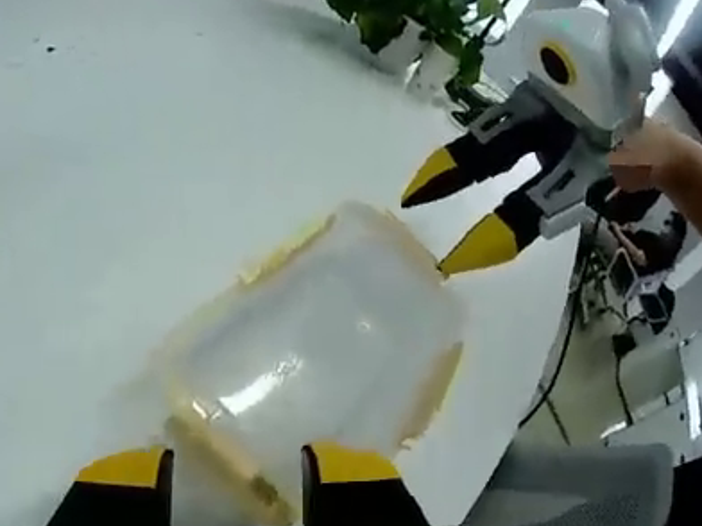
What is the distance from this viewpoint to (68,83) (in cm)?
25.1

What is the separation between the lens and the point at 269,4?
0.64 m

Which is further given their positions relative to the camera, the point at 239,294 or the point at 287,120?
the point at 287,120

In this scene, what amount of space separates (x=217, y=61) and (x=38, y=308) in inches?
14.24

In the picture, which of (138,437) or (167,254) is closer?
(138,437)

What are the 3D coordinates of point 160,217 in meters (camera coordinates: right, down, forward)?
(-0.129, -0.032, 0.234)

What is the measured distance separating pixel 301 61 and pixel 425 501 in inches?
21.89

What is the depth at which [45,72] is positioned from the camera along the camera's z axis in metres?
0.24

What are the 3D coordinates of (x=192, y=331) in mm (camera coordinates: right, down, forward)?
(-91, 41, 204)

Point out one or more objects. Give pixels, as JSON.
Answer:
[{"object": "clear plastic container", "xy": [310, 347]}, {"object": "grey chair", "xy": [570, 500]}]

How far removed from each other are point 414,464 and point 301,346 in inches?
4.73

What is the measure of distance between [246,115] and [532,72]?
0.894 feet

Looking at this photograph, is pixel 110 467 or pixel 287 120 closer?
pixel 110 467

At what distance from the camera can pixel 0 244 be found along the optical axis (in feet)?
0.51

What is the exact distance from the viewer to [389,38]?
2.017ft

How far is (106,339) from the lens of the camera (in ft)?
0.56

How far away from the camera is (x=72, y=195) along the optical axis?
20.2 cm

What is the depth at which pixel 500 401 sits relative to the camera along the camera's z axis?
0.33 meters
